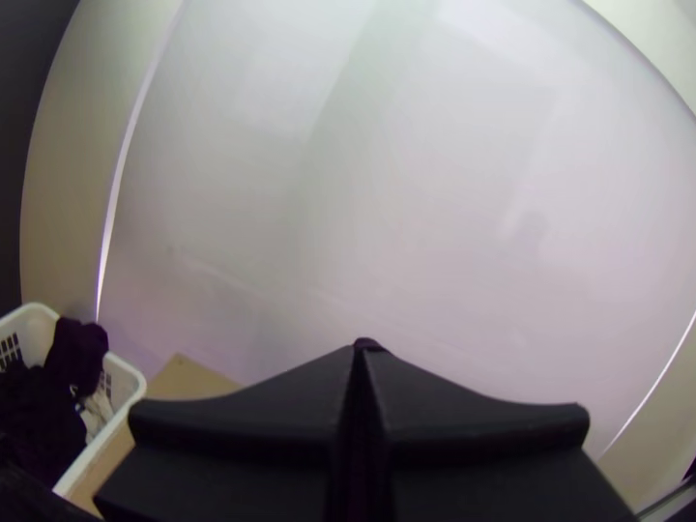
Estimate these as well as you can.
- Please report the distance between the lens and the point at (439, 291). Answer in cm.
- 74.1 centimeters
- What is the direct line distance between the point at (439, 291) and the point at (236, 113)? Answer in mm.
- 620 millimeters
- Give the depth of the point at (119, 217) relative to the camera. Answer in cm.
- 75.9 centimeters
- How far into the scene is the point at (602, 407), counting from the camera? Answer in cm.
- 78.9 centimeters
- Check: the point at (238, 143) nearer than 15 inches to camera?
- no
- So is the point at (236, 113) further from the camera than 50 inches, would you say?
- no
